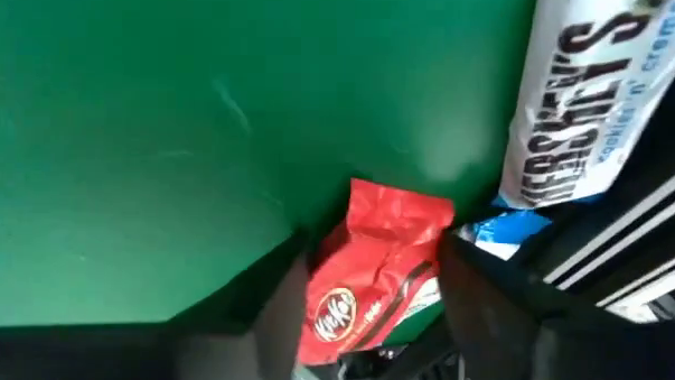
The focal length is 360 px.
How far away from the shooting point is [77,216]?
3.63 inches

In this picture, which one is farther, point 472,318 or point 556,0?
point 472,318

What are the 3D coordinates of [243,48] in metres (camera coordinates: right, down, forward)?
(-0.017, -0.025, 0.065)

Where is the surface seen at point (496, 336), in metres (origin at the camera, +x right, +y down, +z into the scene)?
(0.032, 0.030, 0.073)

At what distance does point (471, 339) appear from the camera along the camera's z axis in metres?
0.08

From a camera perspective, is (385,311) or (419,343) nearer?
(385,311)

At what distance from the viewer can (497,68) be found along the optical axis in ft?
0.25

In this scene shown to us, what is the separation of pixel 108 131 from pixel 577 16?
3.54 inches

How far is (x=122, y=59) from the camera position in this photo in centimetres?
6.3

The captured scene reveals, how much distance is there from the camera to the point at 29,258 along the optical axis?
0.336 feet

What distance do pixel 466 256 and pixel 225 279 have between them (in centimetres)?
8.4

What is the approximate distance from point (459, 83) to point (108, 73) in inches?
2.72

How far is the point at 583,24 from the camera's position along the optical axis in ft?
0.20

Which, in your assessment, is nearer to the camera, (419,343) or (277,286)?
(277,286)

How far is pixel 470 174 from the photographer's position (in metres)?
0.10

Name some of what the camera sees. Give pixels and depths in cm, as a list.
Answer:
- red candy (377, 268): 10.9 cm
- blue-and-white bar (589, 101): 7.5 cm

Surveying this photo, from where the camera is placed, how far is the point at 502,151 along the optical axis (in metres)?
0.10

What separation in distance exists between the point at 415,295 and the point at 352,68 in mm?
85
